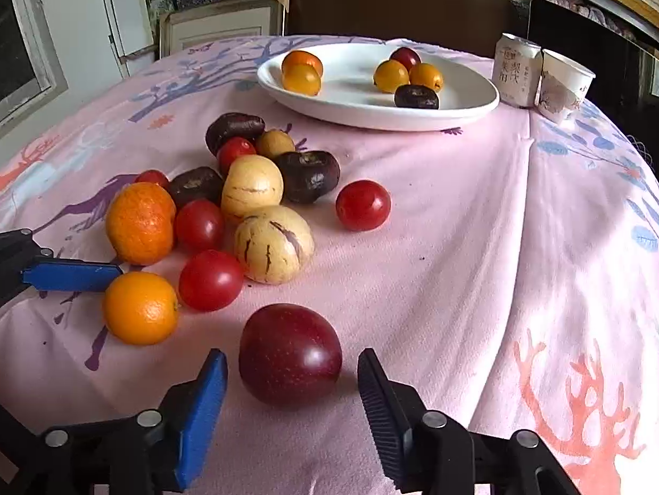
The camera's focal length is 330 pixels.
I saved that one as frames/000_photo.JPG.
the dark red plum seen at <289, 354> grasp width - 1.5 inches
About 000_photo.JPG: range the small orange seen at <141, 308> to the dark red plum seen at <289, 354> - 2.8 inches
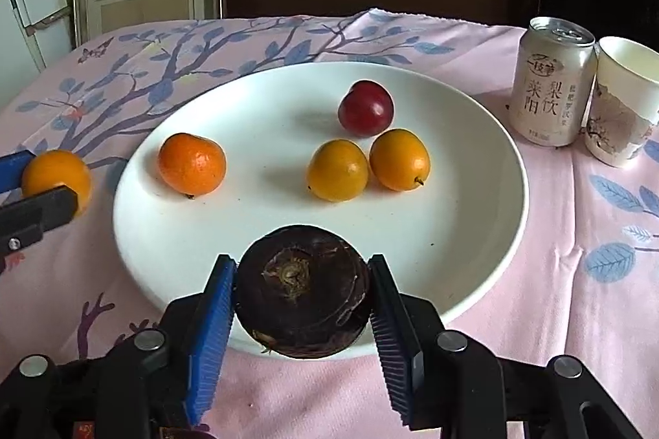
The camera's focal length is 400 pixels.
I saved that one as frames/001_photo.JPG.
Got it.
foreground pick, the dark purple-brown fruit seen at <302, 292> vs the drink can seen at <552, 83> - the dark purple-brown fruit
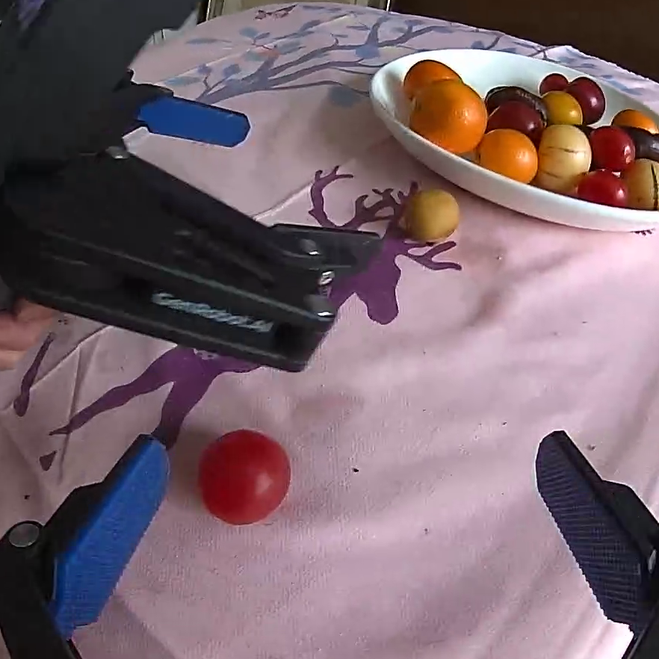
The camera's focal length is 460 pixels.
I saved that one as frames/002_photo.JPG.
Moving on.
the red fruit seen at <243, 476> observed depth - 5.1 inches
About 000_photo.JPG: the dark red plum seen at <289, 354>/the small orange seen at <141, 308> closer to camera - the dark red plum
